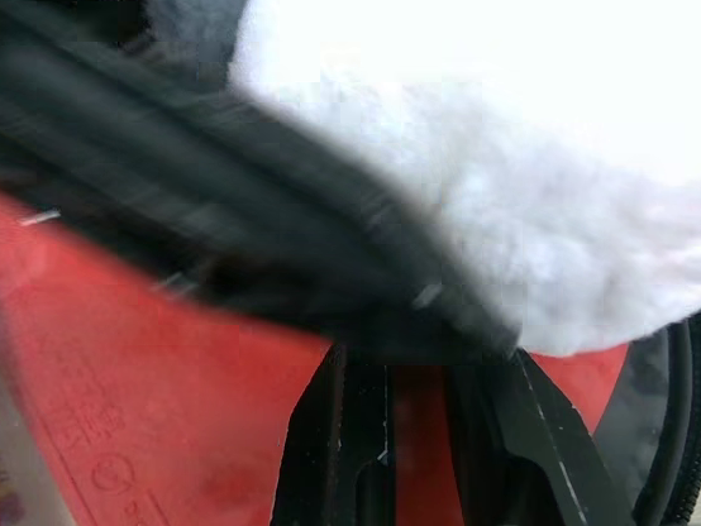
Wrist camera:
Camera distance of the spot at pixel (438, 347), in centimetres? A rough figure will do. 7
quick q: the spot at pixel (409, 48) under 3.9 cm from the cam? no
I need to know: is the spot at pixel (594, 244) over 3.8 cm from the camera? yes
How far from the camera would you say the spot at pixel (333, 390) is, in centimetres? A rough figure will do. 7
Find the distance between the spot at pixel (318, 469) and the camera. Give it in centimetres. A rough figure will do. 6
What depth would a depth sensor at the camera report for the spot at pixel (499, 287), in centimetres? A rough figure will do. 7
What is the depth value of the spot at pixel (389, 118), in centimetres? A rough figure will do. 6
